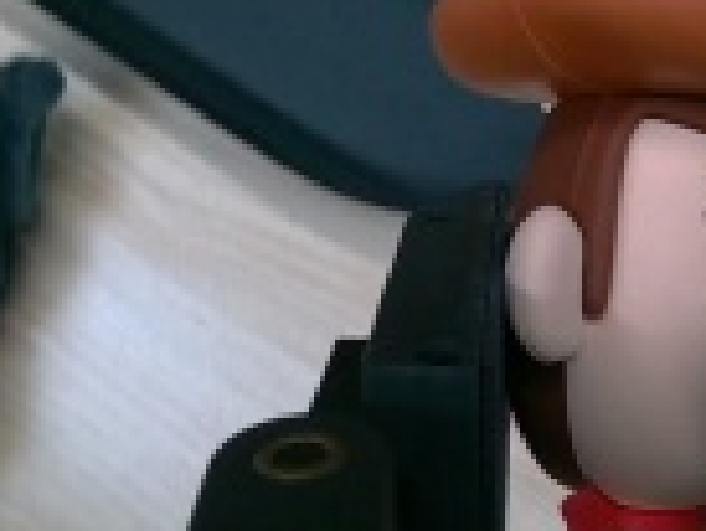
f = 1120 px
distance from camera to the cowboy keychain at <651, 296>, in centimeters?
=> 8.6 centimeters
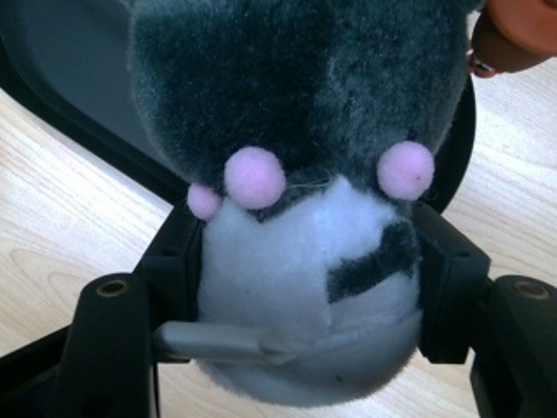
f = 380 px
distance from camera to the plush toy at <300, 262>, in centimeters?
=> 6.8 centimeters
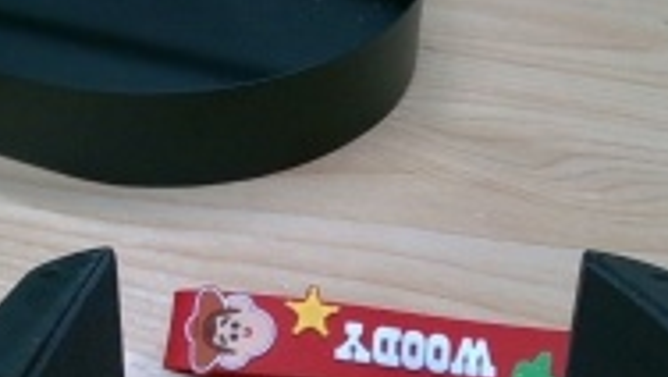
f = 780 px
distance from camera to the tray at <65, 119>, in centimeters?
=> 20.0 centimeters
